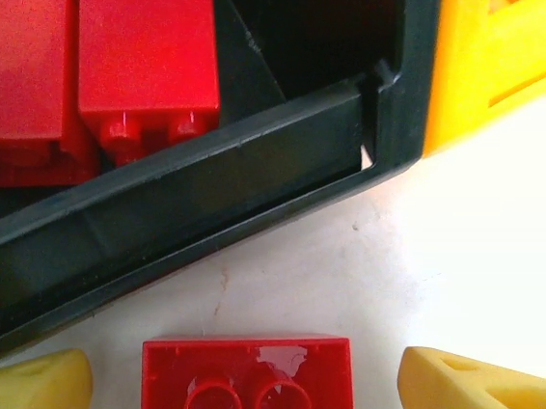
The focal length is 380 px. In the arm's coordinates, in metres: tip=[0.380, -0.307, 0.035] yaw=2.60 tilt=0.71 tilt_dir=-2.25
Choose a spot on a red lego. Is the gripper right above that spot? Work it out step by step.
Red lego: at (247, 396)
Going straight down, the gripper lands at: (244, 368)
Error right in the image ≈ 0.000 m
Error up in the image ≈ -0.006 m
Image right, in the arm's axes = (cos(yaw), sin(yaw)) = (cos(2.60), sin(2.60)) = (-0.857, 0.516)
Image up, in the arm's axes = (-sin(yaw), cos(yaw)) = (-0.516, -0.857)
Move = error right × image right + error up × image up = 0.000 × (-0.857, 0.516) + (-0.006) × (-0.516, -0.857) = (0.003, 0.005) m
New position = tip + move = (0.380, -0.307) + (0.003, 0.005) = (0.383, -0.302) m
Length of the move = √(0.003² + 0.005²) = 0.006 m
Lined up (within 0.02 m)? 0.006 < 0.02, so yes
